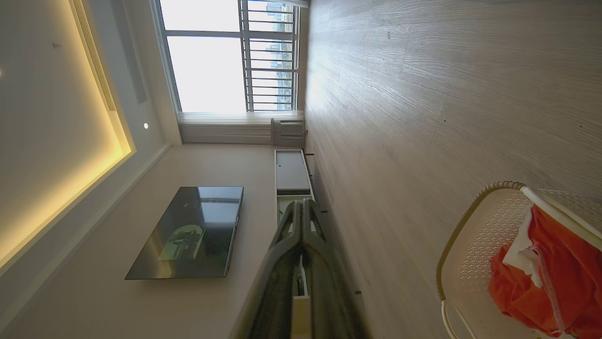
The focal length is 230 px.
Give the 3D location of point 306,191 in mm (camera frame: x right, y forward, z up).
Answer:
(56, 2129, -216)

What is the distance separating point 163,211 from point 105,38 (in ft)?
7.685

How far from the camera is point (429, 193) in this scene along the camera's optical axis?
751mm

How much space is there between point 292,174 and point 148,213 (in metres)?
1.555

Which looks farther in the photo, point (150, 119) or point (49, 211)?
point (150, 119)

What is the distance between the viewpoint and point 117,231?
2.177 meters

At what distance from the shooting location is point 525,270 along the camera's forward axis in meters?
0.368

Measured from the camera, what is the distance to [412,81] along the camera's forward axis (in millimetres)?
821

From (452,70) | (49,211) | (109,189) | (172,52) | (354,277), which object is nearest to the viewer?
(452,70)

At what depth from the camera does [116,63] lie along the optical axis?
295.6cm

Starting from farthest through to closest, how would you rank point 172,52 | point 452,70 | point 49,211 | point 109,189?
1. point 172,52
2. point 109,189
3. point 49,211
4. point 452,70

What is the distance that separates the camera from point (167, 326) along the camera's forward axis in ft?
4.791

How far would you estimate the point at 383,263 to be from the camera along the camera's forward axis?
1.112 m

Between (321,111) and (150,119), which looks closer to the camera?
(321,111)

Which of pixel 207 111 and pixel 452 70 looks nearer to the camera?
pixel 452 70

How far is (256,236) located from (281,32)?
298.9cm

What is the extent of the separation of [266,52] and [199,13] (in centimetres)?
107.8

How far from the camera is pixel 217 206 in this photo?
2.329 metres

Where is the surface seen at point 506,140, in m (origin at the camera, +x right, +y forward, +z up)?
(0.440, 0.483, 0.061)

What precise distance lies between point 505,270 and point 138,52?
4.248m

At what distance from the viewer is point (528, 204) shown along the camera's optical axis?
0.339 metres

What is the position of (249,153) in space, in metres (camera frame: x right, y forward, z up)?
(-0.771, 3.555, 0.224)

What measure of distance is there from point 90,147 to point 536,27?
11.821 feet
